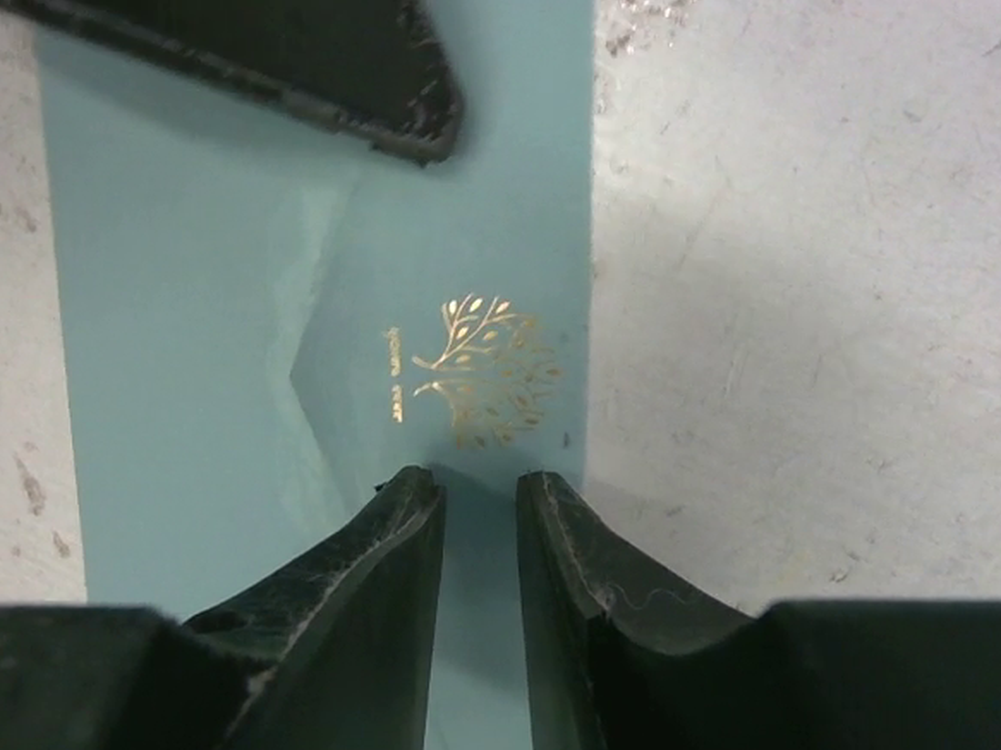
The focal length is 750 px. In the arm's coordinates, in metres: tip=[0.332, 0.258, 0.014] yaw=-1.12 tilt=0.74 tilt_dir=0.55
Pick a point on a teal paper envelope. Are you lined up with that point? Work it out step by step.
Teal paper envelope: pixel (323, 296)
Where the gripper would land if lowered straight down: (480, 476)
Error right in the image ~ -0.033 m
Error up in the image ~ 0.037 m
Image right, in the arm's axes = (cos(yaw), sin(yaw)) = (cos(-1.12), sin(-1.12)) = (0.436, -0.900)
Image up, in the arm's axes = (-sin(yaw), cos(yaw)) = (0.900, 0.436)
Move = error right * image right + error up * image up = -0.033 * (0.436, -0.900) + 0.037 * (0.900, 0.436) = (0.019, 0.046) m
New position = tip + move = (0.332, 0.258) + (0.019, 0.046) = (0.351, 0.304) m
Distance to move = sqrt(0.019**2 + 0.046**2) = 0.050 m
Lined up (within 0.02 m)? 0.050 >= 0.02, so no
